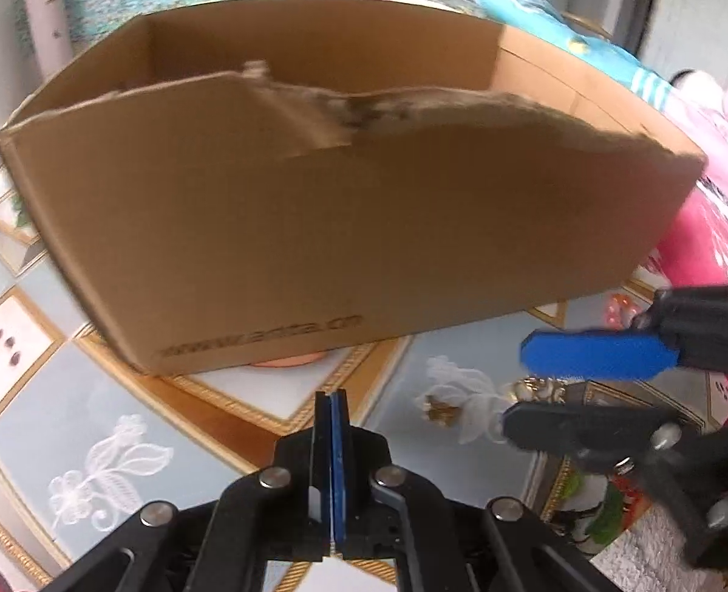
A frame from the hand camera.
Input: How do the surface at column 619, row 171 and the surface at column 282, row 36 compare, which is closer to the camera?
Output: The surface at column 619, row 171
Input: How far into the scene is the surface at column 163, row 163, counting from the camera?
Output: 6.9cm
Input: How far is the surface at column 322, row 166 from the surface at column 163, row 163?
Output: 3.7cm
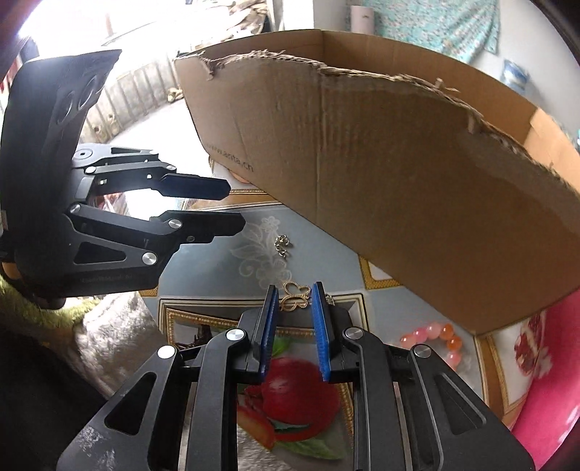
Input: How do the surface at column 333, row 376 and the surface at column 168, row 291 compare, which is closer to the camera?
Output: The surface at column 333, row 376
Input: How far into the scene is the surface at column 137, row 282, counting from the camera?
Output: 8.1cm
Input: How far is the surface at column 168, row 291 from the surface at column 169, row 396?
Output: 11.9cm
